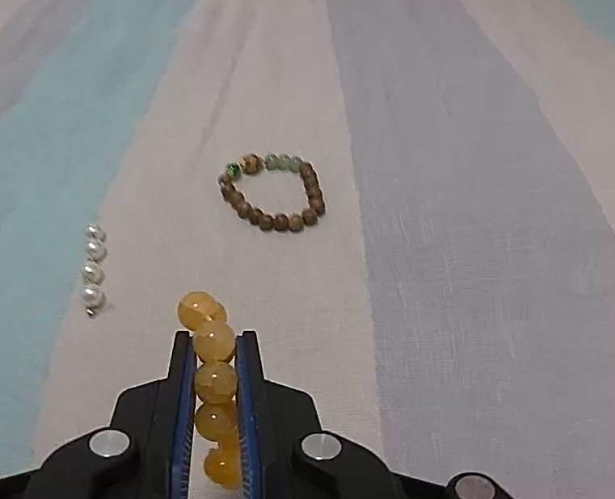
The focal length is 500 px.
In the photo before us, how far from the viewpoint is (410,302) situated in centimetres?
22.7

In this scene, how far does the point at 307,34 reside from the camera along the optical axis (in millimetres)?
418

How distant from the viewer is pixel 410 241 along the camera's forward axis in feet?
0.819

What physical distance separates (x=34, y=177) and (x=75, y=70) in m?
0.161

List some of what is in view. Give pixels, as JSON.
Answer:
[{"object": "yellow bead bracelet", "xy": [211, 387]}]

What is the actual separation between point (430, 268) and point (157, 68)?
0.956 ft

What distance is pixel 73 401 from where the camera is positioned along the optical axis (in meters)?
0.196

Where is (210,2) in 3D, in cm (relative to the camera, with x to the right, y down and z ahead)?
(-9.8, -27.1, 48.8)

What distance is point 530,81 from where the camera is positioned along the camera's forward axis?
1.154ft

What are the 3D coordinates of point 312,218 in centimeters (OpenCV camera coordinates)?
(0.3, -1.6, 25.6)

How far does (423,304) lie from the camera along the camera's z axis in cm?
22.5

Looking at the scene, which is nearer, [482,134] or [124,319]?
[124,319]

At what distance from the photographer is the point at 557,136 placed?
30.3cm

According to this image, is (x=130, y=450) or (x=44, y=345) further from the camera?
(x=44, y=345)

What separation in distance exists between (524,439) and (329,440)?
14.2cm

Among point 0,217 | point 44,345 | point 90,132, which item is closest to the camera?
point 44,345

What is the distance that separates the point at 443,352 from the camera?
0.688 feet

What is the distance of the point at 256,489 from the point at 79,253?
216 millimetres
